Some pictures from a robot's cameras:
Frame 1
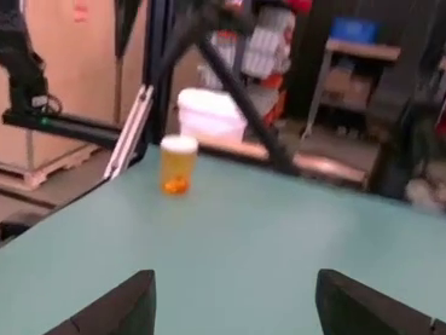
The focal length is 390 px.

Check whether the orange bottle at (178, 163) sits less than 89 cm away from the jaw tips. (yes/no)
yes
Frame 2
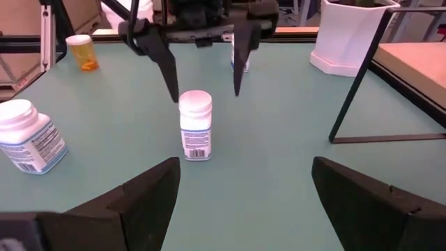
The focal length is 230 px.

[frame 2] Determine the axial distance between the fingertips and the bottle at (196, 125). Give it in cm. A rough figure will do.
15 cm
